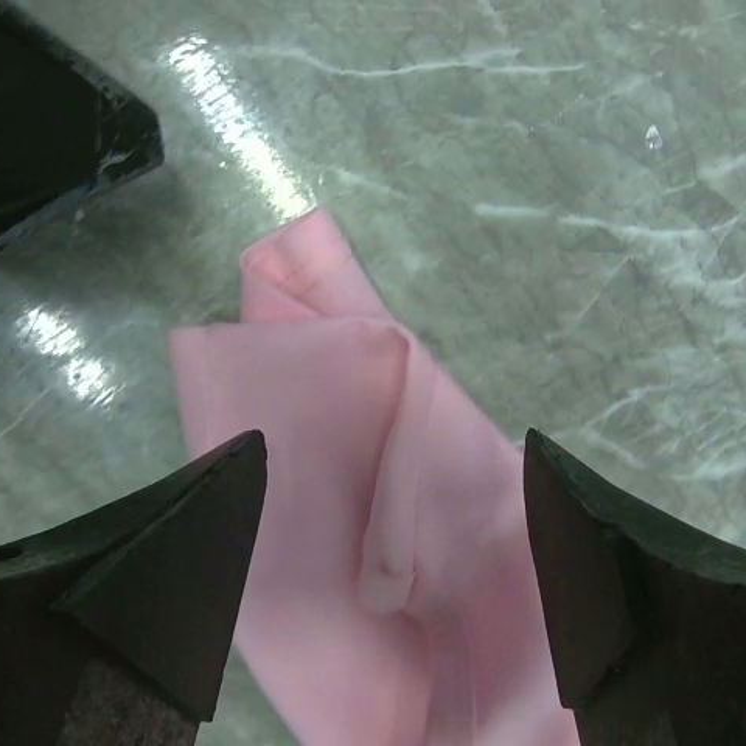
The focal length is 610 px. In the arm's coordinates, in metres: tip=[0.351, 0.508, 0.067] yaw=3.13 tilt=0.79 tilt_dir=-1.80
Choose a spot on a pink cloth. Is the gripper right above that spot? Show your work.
Pink cloth: at (392, 630)
Going straight down, the gripper lands at: (375, 424)
Error right in the image ≈ 0.006 m
Error up in the image ≈ -0.065 m
Image right, in the arm's axes = (cos(yaw), sin(yaw)) = (cos(3.13), sin(3.13)) = (-1.000, 0.012)
Image up, in the arm's axes = (-sin(yaw), cos(yaw)) = (-0.012, -1.000)
Move = error right * image right + error up * image up = 0.006 * (-1.000, 0.012) + (-0.065) * (-0.012, -1.000) = (-0.005, 0.065) m
New position = tip + move = (0.351, 0.508) + (-0.005, 0.065) = (0.346, 0.573) m
Length of the move = sqrt((-0.005)^2 + 0.065^2) = 0.065 m
Lined up (within 0.02 m)? 0.065 >= 0.02, so no
